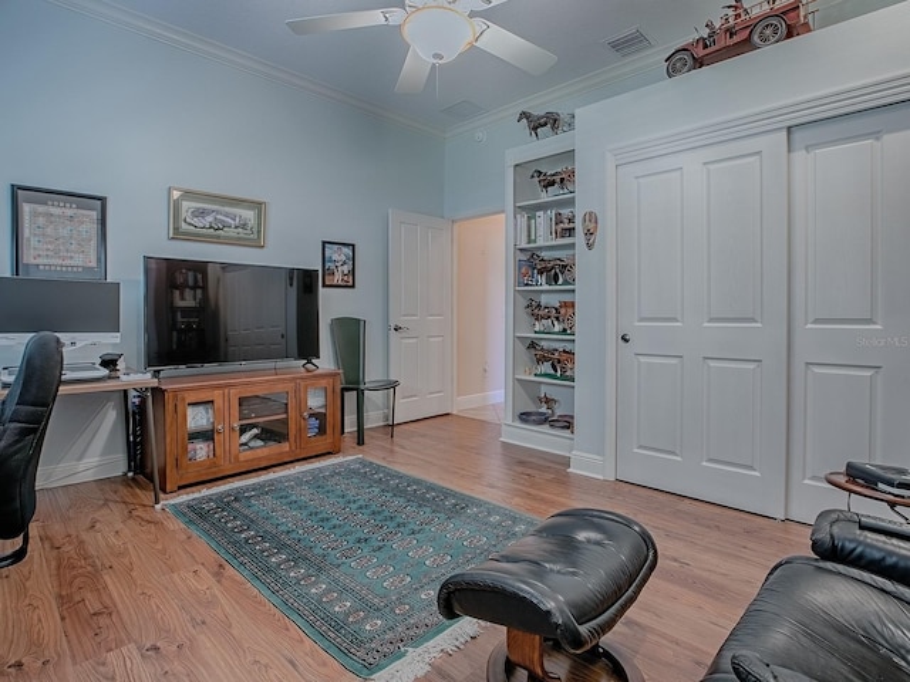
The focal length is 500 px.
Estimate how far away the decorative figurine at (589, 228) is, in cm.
336.1
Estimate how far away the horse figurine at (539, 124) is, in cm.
404.7
